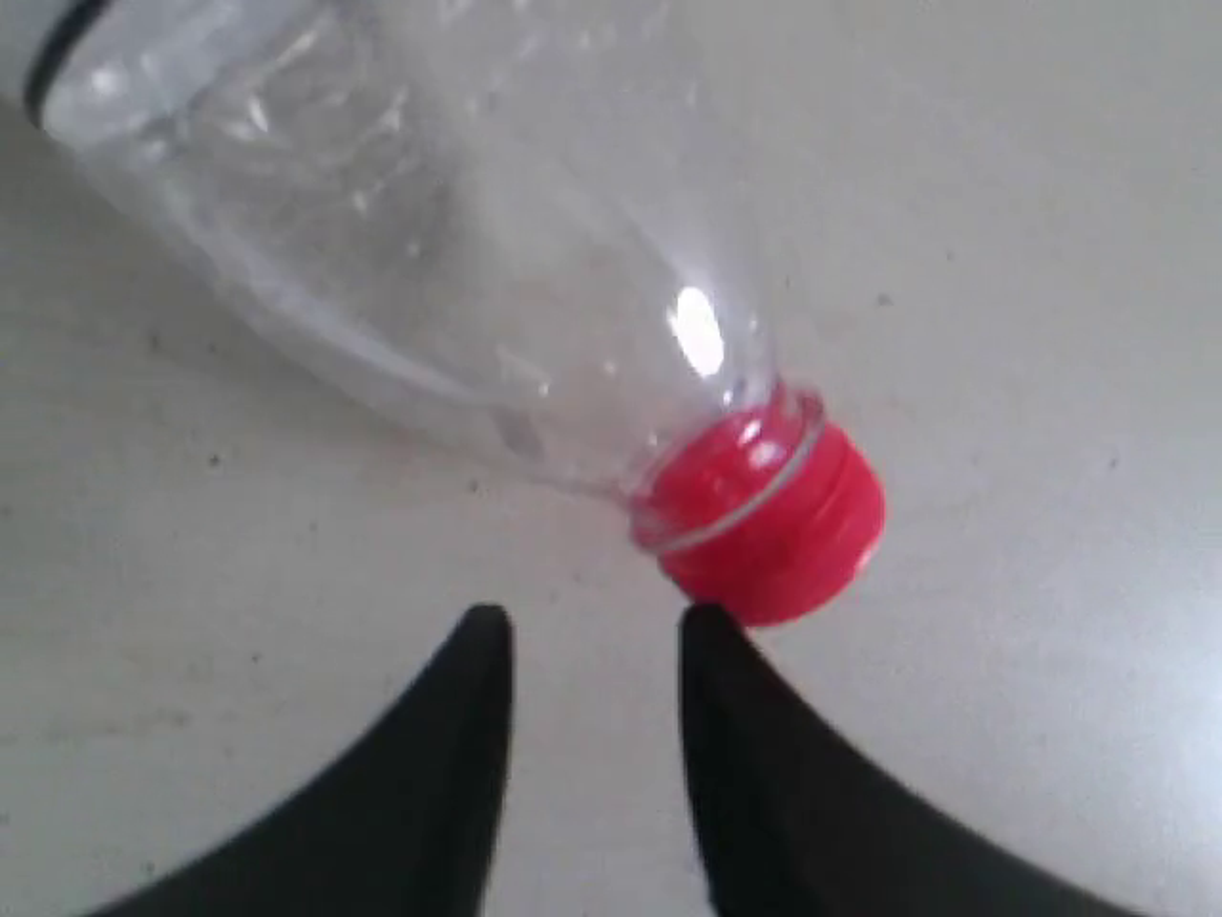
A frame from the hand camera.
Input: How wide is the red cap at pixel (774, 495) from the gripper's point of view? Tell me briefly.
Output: The span of the red cap at pixel (774, 495) from edge to edge is 1.2 in.
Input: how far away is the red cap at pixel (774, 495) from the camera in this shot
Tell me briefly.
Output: Looking through the camera, the red cap at pixel (774, 495) is about 4.6 in away.
